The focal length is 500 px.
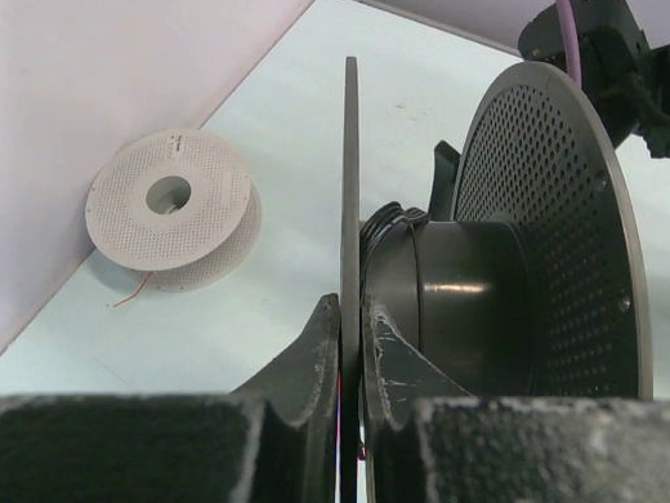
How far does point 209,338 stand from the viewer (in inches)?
23.42

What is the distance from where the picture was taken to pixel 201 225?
0.591 meters

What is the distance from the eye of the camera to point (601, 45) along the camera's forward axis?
1.051 feet

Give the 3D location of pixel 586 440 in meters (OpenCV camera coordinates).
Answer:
(0.017, 0.012, 0.032)

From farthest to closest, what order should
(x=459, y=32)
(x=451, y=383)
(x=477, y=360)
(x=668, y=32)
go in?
(x=459, y=32) → (x=668, y=32) → (x=477, y=360) → (x=451, y=383)

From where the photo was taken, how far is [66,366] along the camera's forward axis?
59.6cm

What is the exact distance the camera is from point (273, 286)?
2.026ft

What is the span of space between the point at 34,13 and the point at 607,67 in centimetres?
50.6

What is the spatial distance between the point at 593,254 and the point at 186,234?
0.515m

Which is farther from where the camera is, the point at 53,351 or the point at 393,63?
the point at 393,63

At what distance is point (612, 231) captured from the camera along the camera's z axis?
0.124 metres

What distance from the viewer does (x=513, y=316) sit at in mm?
171

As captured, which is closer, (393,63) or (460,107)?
(460,107)

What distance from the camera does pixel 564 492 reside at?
0.100 feet

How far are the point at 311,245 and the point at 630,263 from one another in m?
0.531

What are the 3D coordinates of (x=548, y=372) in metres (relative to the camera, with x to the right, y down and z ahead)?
(0.067, 0.038, 0.155)

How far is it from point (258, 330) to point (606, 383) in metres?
0.498

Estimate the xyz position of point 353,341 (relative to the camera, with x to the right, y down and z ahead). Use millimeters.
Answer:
(4, 19, 110)

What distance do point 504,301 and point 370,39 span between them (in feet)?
2.363

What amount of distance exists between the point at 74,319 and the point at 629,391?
639 mm

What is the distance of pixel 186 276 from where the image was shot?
0.630 meters

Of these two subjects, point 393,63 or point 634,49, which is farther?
point 393,63

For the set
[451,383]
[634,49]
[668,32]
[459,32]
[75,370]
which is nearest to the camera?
[451,383]
